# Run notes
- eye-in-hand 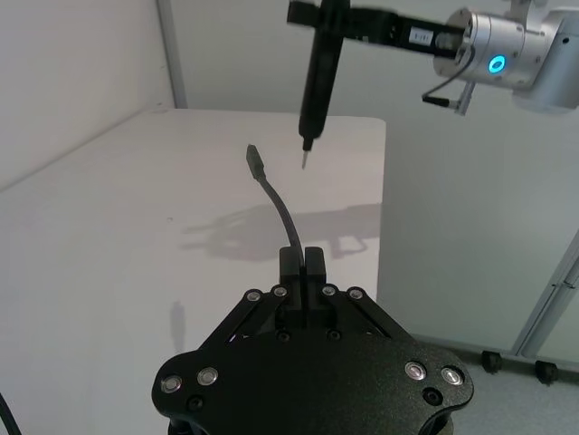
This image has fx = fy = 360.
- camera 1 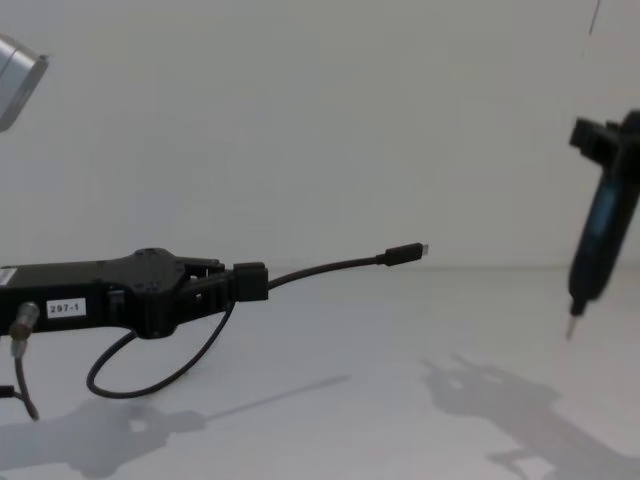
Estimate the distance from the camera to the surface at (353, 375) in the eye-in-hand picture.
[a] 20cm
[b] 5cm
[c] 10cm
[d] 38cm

[c]

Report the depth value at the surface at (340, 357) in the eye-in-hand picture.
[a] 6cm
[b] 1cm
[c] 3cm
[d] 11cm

[d]

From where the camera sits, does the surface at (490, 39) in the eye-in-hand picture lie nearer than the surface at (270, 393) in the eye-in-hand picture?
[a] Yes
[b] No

[b]

